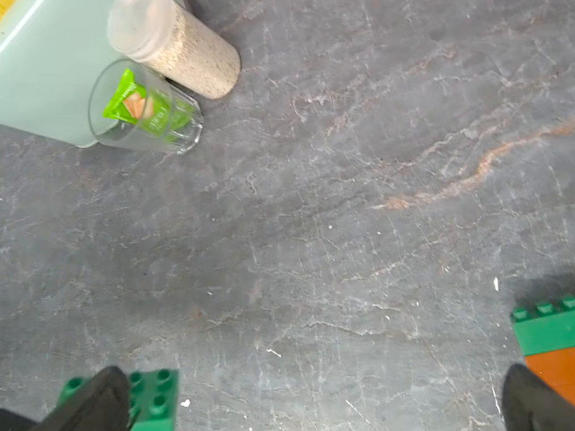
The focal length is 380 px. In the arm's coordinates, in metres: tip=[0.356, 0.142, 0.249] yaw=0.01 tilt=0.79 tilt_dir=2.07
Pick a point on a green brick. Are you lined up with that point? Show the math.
Green brick: at (570, 322)
Going straight down, the gripper lands at: (445, 297)
Gap right in the image ≈ 0.081 m
Gap up in the image ≈ -0.008 m
Image right, in the arm's axes = (cos(yaw), sin(yaw)) = (cos(0.01), sin(0.01)) = (1.000, 0.010)
Image up, in the arm's axes = (-sin(yaw), cos(yaw)) = (-0.010, 1.000)
Move = gap right · image right + gap up · image up = 0.081 · (1.000, 0.010) + (-0.008) · (-0.010, 1.000) = (0.081, -0.007) m
Target = tip + move = (0.356, 0.142) + (0.081, -0.007) = (0.437, 0.135) m
Length of the move = √(0.081² + (-0.007)²) = 0.081 m
Lined up (within 0.02 m)? 0.081 ≥ 0.02, so no
